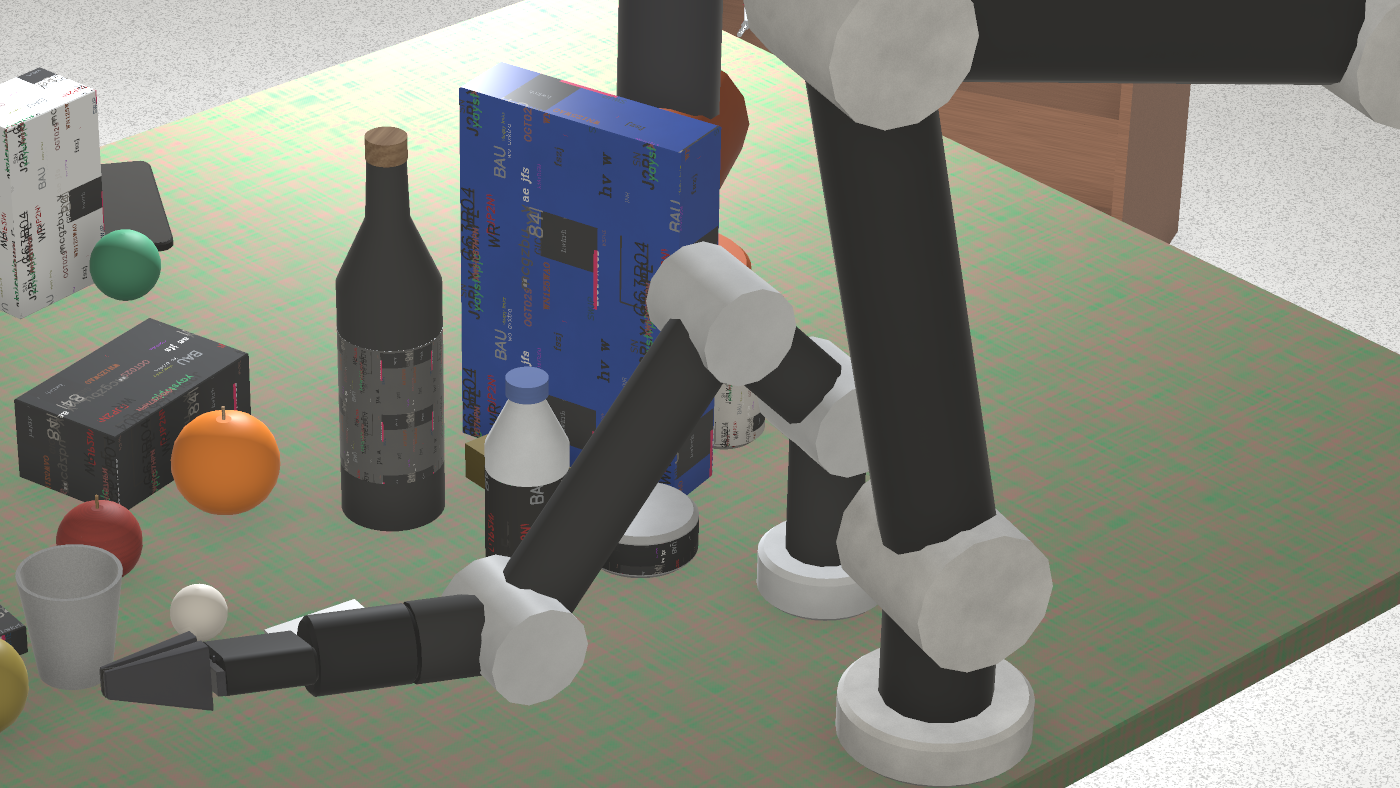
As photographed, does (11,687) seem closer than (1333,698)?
Yes

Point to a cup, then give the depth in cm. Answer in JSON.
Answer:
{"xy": [71, 612], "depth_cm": 273.6}

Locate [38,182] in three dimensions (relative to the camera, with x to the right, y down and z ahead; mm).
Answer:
(-518, -165, 3192)

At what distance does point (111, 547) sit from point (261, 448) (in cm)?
14.5

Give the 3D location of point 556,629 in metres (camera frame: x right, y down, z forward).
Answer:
(-0.094, 0.154, 2.670)

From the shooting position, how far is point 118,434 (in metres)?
2.945

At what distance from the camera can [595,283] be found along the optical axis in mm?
2952

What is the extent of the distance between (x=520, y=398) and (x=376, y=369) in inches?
5.66

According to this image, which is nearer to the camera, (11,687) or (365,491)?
(11,687)

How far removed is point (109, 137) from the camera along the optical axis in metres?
4.995

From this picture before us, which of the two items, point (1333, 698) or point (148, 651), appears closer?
point (148, 651)

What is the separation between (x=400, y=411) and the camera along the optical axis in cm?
291.5

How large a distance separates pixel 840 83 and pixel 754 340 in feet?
1.175

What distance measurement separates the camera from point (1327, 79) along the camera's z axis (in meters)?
2.692

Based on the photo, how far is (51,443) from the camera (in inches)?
117.44

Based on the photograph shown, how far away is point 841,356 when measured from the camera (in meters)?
2.831

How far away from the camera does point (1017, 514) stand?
3.002m

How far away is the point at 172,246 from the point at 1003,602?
3.177ft
